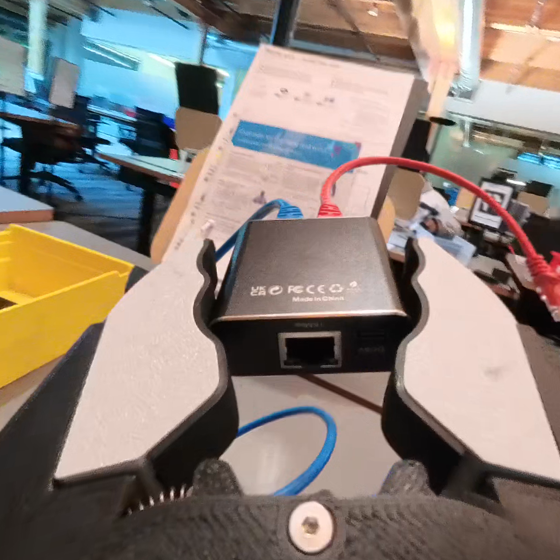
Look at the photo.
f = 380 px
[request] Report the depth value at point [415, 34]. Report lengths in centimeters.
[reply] 395.4 cm
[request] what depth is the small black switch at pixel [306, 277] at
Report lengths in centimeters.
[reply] 10.5 cm
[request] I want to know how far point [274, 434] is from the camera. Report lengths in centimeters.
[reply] 44.8 cm
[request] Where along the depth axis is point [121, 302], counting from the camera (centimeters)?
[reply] 9.9 cm
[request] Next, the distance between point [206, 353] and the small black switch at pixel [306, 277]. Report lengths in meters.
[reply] 0.036 m
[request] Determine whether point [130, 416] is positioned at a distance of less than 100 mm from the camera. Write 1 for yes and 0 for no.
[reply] 1
